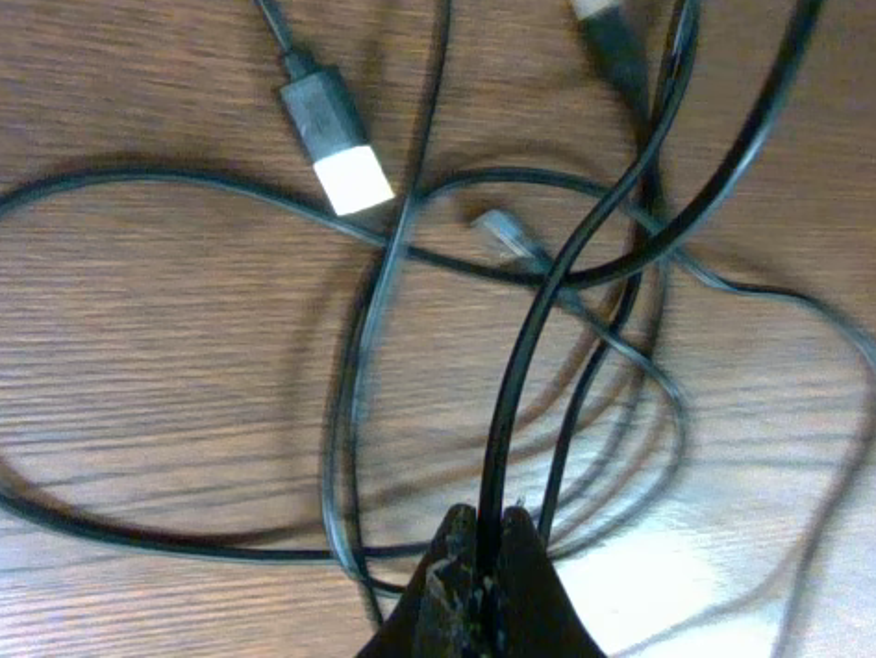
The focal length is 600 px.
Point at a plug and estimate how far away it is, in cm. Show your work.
Pixel: (317, 95)
Edge pixels: (285, 111), (345, 85)
Size in the image = sqrt((345 - 285)^2 + (111 - 85)^2) = 65 px
True size ≈ 1.4 cm
Depth = focal length * true size / size in the image = 600 * 1.4 / 65 = 12.9 cm
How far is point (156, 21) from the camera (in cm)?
12.1
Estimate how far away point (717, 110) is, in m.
0.160
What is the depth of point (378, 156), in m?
0.139
